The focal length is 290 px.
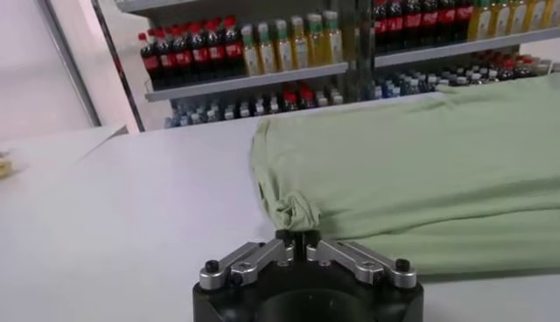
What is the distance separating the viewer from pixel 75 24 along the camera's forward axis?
1624 mm

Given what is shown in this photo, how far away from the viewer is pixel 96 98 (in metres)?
1.828

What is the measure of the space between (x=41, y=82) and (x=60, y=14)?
398 millimetres

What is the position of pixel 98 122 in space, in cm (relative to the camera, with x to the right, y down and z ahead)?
(-117.4, -26.0, 181.4)

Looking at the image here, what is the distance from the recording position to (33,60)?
5.055 feet

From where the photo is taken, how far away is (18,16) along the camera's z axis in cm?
146.1

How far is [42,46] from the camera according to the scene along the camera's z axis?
1.546m

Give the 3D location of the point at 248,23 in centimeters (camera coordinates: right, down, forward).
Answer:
(-13.7, -55.6, 113.3)

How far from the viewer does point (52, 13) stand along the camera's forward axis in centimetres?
153.5

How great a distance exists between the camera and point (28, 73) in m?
1.544

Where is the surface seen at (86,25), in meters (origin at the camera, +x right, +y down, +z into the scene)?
(-1.128, -0.791, 1.631)

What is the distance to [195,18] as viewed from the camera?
111.7 centimetres

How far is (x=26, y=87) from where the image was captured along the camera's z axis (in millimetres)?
1558
